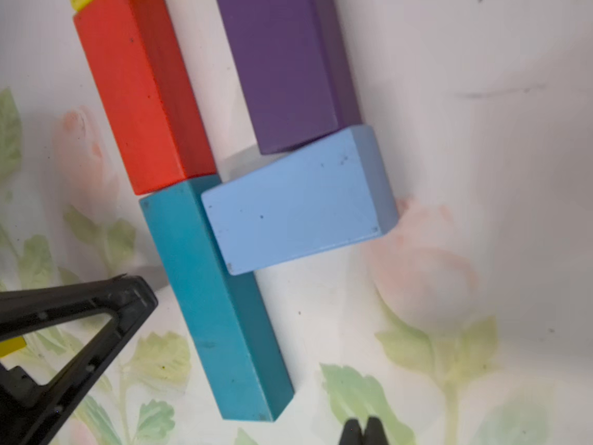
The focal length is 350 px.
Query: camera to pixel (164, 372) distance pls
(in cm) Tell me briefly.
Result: Along the camera's viewing axis, pixel (164, 372) is 19.5 cm out.
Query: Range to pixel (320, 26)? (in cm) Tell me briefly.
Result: From the viewpoint of this photo, pixel (320, 26) is 8.7 cm away.
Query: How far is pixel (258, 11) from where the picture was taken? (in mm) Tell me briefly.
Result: The distance from the camera to pixel (258, 11) is 95 mm.
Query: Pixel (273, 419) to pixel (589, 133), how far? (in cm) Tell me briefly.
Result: A straight line from pixel (273, 419) to pixel (589, 133) would be 13.3 cm long.
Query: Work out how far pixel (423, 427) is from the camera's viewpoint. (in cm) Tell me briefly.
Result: Pixel (423, 427) is at a depth of 11.5 cm.
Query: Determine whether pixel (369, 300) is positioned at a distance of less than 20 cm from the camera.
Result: Yes
